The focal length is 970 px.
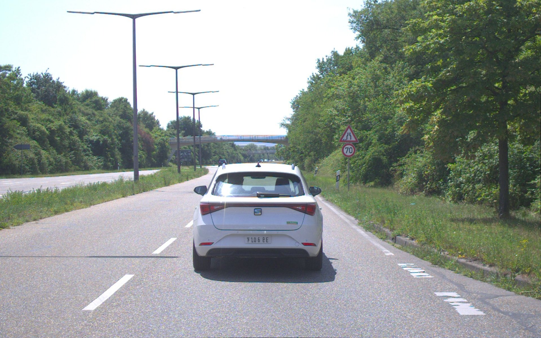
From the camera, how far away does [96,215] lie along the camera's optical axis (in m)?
25.6

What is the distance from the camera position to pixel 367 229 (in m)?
21.2

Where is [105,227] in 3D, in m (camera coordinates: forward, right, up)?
(21.52, -3.65, -1.37)

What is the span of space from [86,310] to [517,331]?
421 cm

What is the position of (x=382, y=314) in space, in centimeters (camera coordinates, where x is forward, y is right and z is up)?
(956, 113, -147)

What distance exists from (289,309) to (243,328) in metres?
1.16

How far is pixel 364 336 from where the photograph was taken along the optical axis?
8.36 m

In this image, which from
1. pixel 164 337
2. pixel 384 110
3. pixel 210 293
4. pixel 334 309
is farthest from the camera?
pixel 384 110

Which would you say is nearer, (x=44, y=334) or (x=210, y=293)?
(x=44, y=334)

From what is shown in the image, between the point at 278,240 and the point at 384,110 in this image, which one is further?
the point at 384,110

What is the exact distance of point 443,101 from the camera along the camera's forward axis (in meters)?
21.3

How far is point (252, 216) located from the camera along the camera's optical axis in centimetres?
1163

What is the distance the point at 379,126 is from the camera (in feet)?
167

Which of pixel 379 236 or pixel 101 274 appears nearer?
pixel 101 274

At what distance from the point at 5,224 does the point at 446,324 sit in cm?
1362

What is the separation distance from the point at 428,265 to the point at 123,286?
470 centimetres

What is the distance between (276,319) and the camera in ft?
29.9

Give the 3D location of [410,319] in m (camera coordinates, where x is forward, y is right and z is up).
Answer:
(9.23, 1.35, -1.46)

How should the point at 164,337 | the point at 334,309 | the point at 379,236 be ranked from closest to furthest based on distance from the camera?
the point at 164,337
the point at 334,309
the point at 379,236

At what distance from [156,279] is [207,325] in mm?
3434

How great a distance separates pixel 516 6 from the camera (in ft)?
68.7

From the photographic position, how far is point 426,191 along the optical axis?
1512 inches

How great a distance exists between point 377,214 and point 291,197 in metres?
11.5
